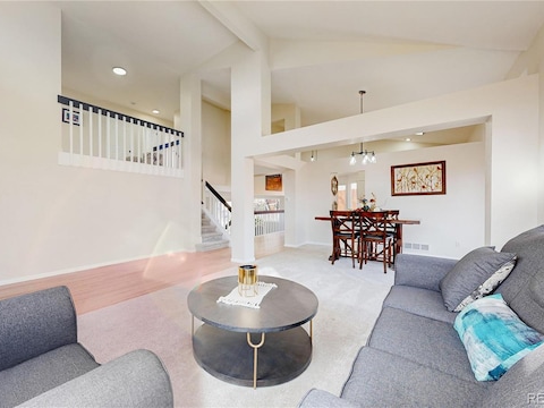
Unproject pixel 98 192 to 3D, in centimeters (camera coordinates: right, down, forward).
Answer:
(-293, -20, 403)

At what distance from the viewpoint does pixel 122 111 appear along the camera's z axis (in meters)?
7.17

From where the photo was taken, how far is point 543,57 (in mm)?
2901

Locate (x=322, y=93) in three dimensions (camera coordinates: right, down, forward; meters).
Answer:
(1.02, -2.39, 5.89)

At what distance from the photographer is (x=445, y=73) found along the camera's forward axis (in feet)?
14.8

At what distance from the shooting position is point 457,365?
120cm

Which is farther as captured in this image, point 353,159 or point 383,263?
point 353,159

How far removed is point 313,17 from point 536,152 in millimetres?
3048

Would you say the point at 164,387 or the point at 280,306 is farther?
the point at 280,306

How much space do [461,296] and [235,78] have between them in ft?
15.5

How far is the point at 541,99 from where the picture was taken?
9.61 ft

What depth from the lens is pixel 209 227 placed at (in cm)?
642

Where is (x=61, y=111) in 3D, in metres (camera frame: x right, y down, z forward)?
(-3.22, -1.41, 3.60)

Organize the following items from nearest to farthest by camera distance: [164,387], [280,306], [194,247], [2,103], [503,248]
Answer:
[164,387] → [280,306] → [503,248] → [2,103] → [194,247]

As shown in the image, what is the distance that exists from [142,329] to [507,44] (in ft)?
15.8

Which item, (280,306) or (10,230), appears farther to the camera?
(10,230)

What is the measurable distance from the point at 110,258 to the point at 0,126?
243 cm

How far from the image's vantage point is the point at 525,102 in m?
3.03

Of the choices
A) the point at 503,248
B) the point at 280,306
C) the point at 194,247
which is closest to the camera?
the point at 280,306

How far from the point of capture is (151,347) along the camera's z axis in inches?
70.5

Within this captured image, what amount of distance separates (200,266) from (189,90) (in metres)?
3.82

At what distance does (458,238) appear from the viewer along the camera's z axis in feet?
18.5

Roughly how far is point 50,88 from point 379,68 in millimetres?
5134
